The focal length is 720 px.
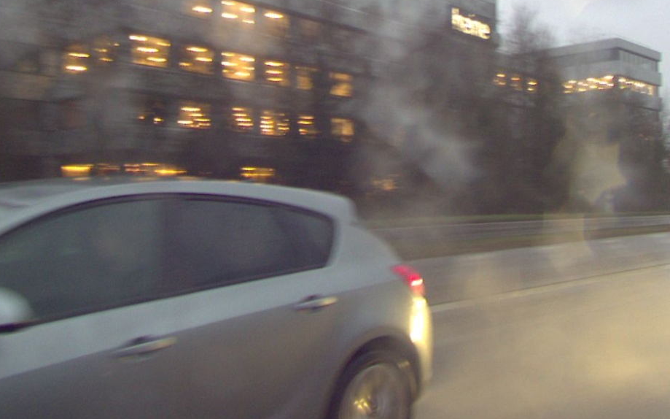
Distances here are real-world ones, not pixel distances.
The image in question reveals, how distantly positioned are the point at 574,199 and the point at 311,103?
22.2 m

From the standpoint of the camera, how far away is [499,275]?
1124 centimetres

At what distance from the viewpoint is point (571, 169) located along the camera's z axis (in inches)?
2034

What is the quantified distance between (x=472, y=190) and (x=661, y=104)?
27604 millimetres

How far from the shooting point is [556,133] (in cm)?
5199

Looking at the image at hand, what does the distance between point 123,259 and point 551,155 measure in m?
50.8

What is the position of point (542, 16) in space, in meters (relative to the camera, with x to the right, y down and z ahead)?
(14.26, -12.84, 50.59)

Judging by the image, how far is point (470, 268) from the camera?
473 inches

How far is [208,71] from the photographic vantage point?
76.0ft

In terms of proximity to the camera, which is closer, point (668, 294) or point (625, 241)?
point (668, 294)

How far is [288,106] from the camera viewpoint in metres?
30.0

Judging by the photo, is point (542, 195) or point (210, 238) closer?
point (210, 238)

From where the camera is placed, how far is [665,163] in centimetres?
5991

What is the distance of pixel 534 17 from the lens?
49.2m

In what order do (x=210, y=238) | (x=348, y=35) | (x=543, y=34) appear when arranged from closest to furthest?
(x=210, y=238) → (x=348, y=35) → (x=543, y=34)

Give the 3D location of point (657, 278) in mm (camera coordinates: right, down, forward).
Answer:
(4618, 940, 10930)

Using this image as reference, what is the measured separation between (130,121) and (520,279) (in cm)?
1478

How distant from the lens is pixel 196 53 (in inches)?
877

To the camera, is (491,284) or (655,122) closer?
(491,284)

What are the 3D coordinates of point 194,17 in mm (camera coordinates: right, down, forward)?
(-4912, -6418, 24606)

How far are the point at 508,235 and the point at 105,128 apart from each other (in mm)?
13183

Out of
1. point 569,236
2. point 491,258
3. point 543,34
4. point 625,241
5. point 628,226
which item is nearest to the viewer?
point 491,258

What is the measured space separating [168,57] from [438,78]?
54.1 ft
